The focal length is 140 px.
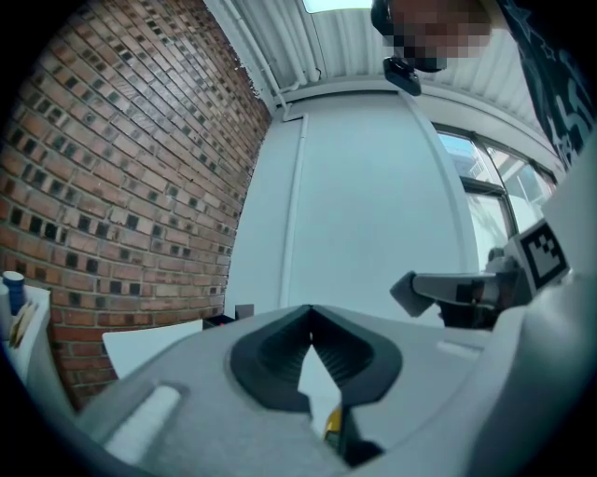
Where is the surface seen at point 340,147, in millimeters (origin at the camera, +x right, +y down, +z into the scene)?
(226, -572, 802)

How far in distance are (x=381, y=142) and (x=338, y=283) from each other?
0.896 meters

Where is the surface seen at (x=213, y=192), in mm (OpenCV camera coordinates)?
(-485, -233, 651)

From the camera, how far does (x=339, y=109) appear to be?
92.7 centimetres

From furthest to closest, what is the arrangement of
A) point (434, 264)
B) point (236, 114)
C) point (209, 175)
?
point (236, 114), point (209, 175), point (434, 264)

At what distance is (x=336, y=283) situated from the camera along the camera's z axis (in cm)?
60.3

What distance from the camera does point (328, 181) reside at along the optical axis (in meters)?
0.755

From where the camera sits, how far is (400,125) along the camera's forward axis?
0.729m

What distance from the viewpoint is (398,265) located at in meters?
0.547

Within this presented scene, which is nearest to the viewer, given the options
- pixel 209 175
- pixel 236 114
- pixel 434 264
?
pixel 434 264

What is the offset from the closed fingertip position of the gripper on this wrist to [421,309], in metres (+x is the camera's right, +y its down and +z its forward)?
(0.144, 0.043, 0.029)

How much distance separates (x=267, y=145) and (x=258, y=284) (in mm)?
1035

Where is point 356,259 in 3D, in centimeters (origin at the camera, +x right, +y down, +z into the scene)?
(23.5, 10.5, 60.8)

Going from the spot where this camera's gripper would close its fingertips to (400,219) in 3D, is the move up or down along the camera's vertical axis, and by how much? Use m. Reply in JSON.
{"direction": "up", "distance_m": 0.134}

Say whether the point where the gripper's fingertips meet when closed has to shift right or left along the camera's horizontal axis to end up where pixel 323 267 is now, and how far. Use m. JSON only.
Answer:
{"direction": "right", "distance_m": 0.078}

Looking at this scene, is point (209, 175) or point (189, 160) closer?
point (189, 160)

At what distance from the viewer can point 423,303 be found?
0.138 metres

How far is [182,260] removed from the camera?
0.503 m

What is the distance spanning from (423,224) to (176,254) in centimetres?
112.3

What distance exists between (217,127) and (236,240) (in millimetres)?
685

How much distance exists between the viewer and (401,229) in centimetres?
58.1

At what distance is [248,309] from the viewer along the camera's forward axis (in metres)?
0.452

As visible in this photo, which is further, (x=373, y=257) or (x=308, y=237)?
(x=308, y=237)

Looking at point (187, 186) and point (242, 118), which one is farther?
point (242, 118)

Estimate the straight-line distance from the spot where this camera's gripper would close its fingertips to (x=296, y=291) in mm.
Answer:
571

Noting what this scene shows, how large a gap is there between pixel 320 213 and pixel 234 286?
0.634 meters

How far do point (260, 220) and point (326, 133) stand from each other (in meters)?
0.768
